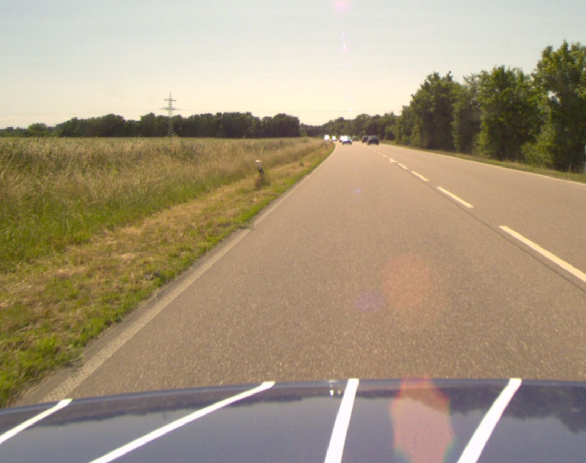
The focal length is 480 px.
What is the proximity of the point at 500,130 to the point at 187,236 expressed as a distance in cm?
2377

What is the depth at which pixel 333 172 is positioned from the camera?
2153cm

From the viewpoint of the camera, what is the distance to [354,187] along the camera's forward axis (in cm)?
1500

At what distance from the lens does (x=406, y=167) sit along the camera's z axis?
74.5 ft

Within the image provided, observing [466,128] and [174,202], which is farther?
[466,128]

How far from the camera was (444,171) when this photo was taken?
19.1 meters

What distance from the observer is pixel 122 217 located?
9820 millimetres

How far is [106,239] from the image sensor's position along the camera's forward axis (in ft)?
28.8

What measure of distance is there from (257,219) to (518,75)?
25.2m

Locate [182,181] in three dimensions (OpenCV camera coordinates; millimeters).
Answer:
(-3032, -1482, 14063)

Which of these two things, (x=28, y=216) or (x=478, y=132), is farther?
(x=478, y=132)

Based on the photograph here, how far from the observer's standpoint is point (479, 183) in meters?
14.5

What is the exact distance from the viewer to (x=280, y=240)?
318 inches

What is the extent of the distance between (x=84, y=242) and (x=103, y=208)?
187 centimetres

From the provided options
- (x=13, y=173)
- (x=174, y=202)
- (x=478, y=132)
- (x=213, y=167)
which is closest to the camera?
(x=13, y=173)

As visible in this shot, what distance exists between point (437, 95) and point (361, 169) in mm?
23394

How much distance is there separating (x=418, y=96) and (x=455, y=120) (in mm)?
10863

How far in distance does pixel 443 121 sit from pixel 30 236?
128 ft

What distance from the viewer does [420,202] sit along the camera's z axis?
440 inches

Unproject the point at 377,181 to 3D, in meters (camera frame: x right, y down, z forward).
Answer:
(3.07, -1.76, 16.69)

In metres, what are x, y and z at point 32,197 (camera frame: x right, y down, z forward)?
(-4.51, -0.67, 9.18)

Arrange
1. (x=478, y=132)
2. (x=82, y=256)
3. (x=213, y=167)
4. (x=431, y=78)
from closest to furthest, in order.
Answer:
(x=82, y=256)
(x=213, y=167)
(x=478, y=132)
(x=431, y=78)

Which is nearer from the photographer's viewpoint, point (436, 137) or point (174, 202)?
point (174, 202)
